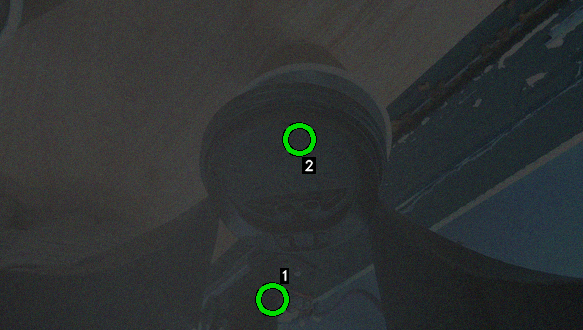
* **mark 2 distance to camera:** 11.6 cm
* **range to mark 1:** 38.1 cm
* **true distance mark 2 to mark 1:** 32.2 cm
